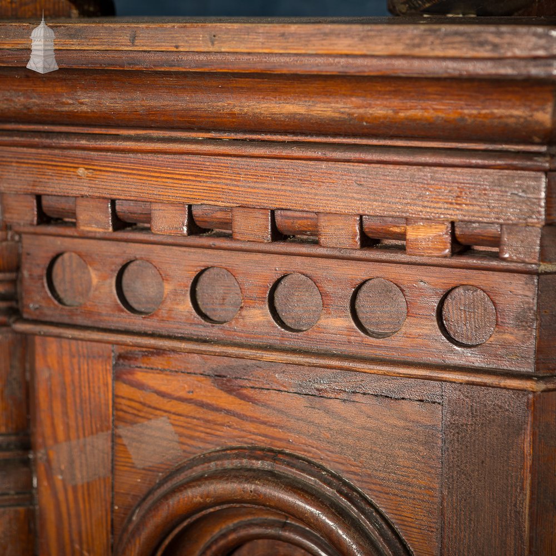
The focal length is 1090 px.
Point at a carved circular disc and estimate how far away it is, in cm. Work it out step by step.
Pixel: (468, 316)
Edges: (458, 286), (478, 344)
Size in pixels = √((478 − 458)² + (344 − 286)²) = 61 px
Physical size ≈ 4.0 cm
Depth = focal length × physical size / size in pixels = 1090 × 4.0 / 61 = 71.5 cm
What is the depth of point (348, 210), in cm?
70.7
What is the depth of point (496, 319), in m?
0.690
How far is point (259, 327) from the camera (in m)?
0.752
